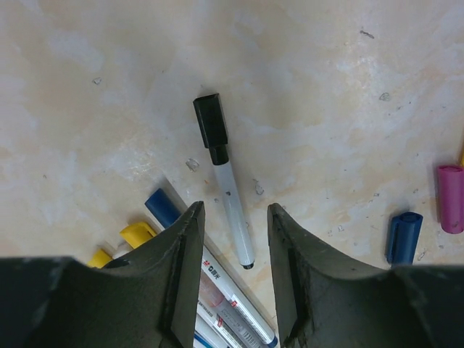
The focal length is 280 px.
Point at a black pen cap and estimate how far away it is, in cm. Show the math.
Pixel: (208, 109)
Edge pixels: (205, 96), (221, 163)
Span in the image = √((221 − 205)² + (163 − 96)²) = 69 px
Actual span ≈ 3.4 cm
Distance = focal length × actual span ÷ span in the image = 280 × 3.4 ÷ 69 = 13.8 cm
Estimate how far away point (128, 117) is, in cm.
14.4
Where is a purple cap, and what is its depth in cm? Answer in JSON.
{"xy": [450, 174], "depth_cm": 14.5}
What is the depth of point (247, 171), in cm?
15.6
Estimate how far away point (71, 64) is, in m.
0.13
